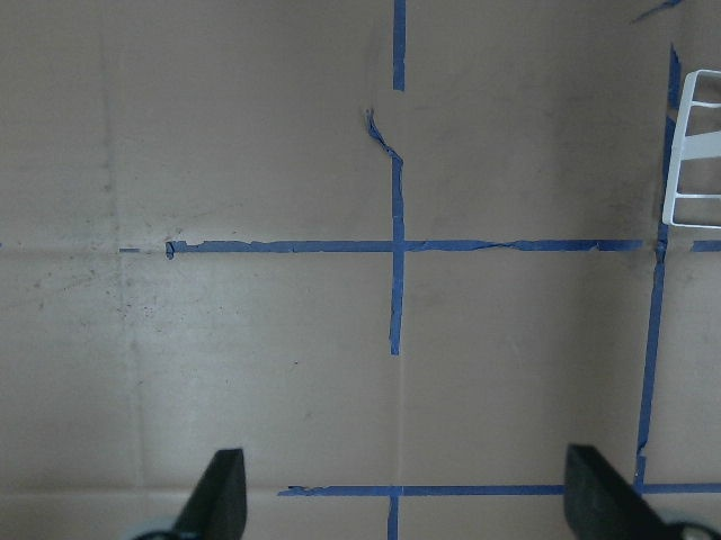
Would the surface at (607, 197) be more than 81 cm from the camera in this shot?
Nope
